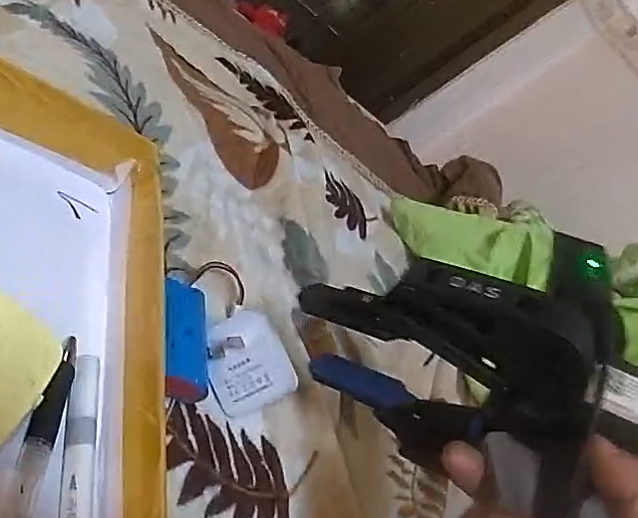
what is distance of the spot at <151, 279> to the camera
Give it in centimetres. 26.0 cm
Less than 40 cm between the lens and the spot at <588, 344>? yes
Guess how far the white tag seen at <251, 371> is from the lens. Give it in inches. 12.3 in
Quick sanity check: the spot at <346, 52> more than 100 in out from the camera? no
